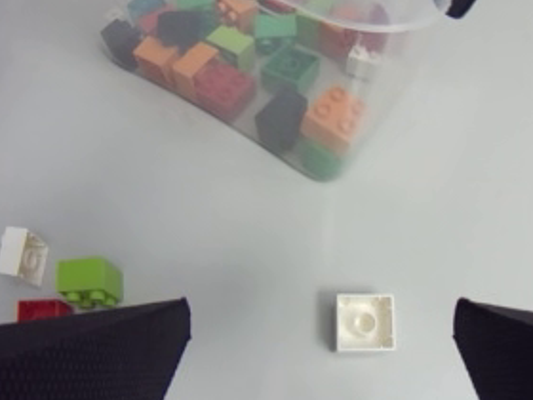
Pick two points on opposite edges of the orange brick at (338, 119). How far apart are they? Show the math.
Real size ≈ 2.7 cm
Edge pixels: (312, 105), (357, 130)
Size in the image = √((357 - 312)² + (130 - 105)²) = 51 px
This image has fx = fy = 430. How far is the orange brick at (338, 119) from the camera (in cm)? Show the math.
Distance from the camera = focal length × real size / size in the image = 430 × 2.7 / 51 = 22.8 cm
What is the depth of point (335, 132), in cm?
22.8
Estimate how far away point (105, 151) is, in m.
0.29
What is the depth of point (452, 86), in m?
0.34
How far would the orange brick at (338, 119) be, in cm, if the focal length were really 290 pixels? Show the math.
Distance from the camera = focal length × real size / size in the image = 290 × 2.7 / 51 = 15.4 cm
